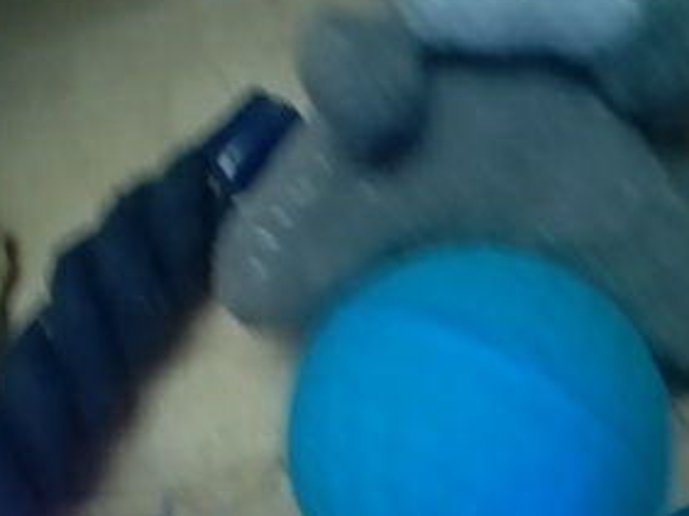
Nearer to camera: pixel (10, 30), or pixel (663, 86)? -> Pixel (663, 86).
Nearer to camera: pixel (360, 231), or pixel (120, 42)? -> Pixel (360, 231).
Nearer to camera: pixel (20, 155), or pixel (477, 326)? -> Pixel (477, 326).
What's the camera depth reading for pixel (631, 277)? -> 3.5 inches.
